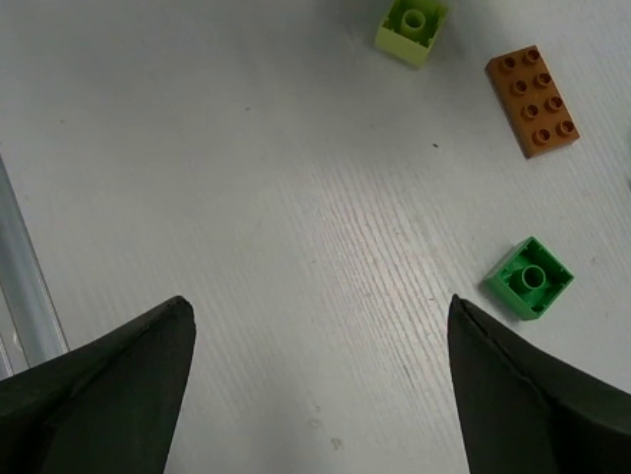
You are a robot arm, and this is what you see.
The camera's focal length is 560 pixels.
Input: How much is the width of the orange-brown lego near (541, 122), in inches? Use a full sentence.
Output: The span of the orange-brown lego near (541, 122) from edge to edge is 1.4 in.
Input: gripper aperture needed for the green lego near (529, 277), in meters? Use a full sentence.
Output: The estimated width of the green lego near (529, 277) is 0.035 m.
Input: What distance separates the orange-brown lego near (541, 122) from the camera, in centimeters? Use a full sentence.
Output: The orange-brown lego near (541, 122) lies at roughly 32.8 cm from the camera.
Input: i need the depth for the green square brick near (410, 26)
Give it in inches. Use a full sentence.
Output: The depth of the green square brick near (410, 26) is 13.0 in.
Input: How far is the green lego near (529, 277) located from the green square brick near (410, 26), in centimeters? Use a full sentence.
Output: The distance separating the green lego near (529, 277) and the green square brick near (410, 26) is roughly 16.1 cm.
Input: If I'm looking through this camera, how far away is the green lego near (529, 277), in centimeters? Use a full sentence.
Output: The z-distance from the camera to the green lego near (529, 277) is 30.5 cm.
